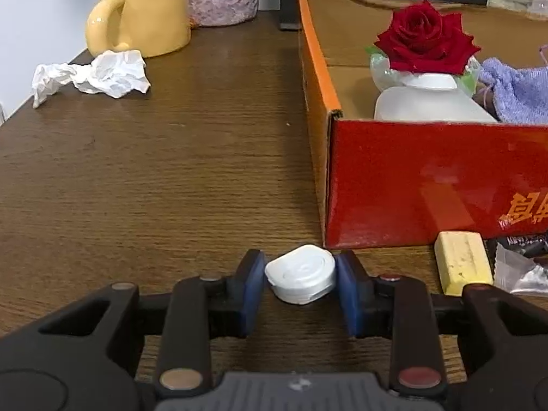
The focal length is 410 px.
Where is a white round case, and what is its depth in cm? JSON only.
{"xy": [301, 274], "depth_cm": 14.7}
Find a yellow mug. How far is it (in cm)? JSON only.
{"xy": [141, 20], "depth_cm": 36.8}
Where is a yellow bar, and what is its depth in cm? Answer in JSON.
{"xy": [461, 269], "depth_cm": 16.3}
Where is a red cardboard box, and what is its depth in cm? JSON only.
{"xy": [522, 177], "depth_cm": 16.5}
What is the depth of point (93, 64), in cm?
32.5
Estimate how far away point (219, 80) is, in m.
0.347
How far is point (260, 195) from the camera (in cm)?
22.2
